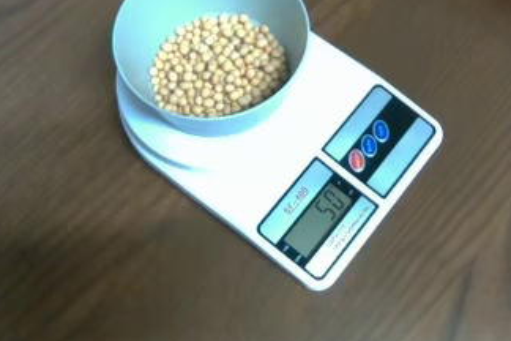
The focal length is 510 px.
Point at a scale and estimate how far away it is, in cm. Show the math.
Position in the image: (303, 179)
Edge pixels: (205, 206), (330, 44)
Size in the image = sqrt((330 - 205)^2 + (206 - 44)^2) = 205 px
Actual size ≈ 15.1 cm
Depth = focal length * actual size / size in the image = 510 * 15.1 / 205 = 37.6 cm
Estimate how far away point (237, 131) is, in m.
0.328
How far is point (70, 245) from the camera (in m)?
0.360
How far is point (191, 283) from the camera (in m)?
0.351
